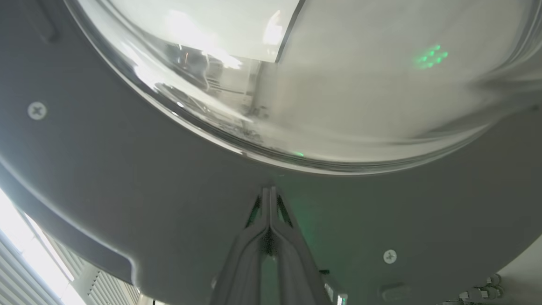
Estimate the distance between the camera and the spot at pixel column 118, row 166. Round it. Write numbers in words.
eleven centimetres
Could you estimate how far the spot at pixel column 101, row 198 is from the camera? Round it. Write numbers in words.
eleven centimetres
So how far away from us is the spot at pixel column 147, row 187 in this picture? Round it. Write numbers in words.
eleven centimetres
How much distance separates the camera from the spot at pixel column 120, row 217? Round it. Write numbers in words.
eleven centimetres
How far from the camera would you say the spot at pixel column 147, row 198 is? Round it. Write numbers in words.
eleven centimetres
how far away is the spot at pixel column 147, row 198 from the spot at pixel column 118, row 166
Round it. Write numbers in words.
two centimetres
